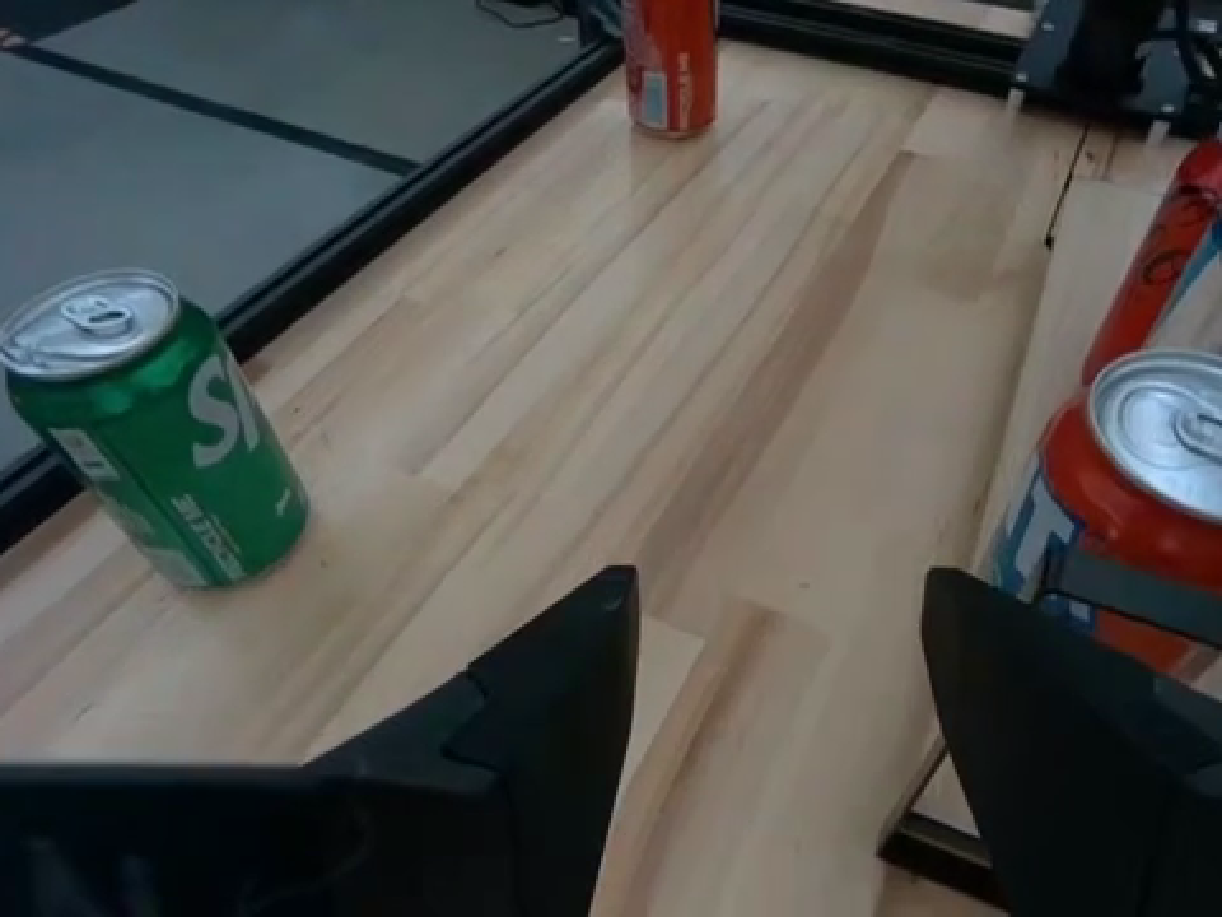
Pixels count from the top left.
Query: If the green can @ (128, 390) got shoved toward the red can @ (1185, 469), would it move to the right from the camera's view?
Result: yes
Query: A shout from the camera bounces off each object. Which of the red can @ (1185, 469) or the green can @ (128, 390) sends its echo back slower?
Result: the green can
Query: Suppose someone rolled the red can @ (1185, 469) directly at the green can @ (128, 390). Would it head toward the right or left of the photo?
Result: left
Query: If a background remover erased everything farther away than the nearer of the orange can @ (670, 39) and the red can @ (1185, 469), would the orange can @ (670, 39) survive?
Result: no
